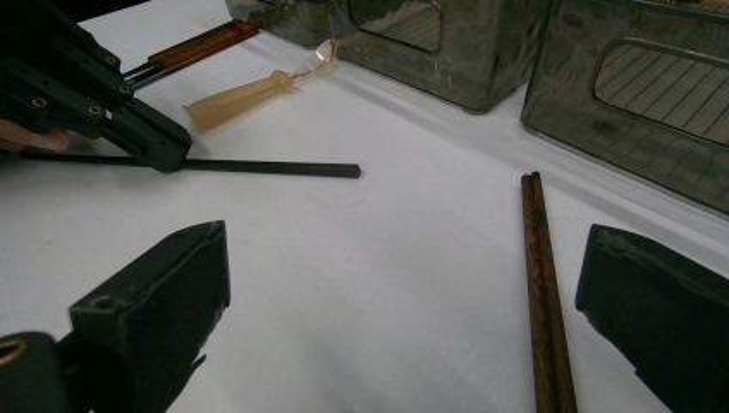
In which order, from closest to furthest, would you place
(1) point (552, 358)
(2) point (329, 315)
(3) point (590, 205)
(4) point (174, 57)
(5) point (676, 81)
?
(1) point (552, 358) < (2) point (329, 315) < (3) point (590, 205) < (5) point (676, 81) < (4) point (174, 57)

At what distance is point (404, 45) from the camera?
247 mm

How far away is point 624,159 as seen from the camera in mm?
185

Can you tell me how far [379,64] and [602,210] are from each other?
179 mm

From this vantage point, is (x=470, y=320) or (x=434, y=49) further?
(x=434, y=49)

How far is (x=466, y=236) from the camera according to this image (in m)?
0.174

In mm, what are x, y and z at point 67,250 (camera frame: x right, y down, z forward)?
(-158, 24, 198)

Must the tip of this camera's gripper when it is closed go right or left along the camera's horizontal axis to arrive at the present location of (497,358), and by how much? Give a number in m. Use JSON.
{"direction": "right", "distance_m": 0.040}

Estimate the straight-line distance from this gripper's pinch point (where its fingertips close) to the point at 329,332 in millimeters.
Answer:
62

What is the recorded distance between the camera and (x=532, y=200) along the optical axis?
0.587ft

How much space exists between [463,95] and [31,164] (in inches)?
11.71

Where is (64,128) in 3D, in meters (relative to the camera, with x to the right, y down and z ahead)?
(-0.168, -0.044, 0.208)

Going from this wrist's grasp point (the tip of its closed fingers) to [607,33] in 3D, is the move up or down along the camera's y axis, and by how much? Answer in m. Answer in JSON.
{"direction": "up", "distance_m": 0.082}

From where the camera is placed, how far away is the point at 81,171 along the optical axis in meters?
0.246

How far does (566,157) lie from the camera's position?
202 mm

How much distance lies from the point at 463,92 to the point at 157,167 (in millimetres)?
194

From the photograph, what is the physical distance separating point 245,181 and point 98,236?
3.25 inches

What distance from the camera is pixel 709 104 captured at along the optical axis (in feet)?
0.700

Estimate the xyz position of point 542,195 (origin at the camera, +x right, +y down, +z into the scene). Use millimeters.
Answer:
(86, -5, 180)

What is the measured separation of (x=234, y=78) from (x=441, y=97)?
17.5cm

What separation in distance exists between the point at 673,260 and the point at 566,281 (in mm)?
95

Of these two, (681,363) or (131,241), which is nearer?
(681,363)

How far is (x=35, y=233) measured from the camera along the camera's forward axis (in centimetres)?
21.0

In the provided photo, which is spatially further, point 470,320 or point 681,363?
point 470,320

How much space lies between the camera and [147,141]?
0.216m

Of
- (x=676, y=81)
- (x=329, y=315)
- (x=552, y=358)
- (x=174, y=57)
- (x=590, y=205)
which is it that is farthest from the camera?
(x=174, y=57)

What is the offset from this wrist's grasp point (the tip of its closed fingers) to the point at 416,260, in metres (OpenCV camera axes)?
(0.015, 0.018, 0.056)
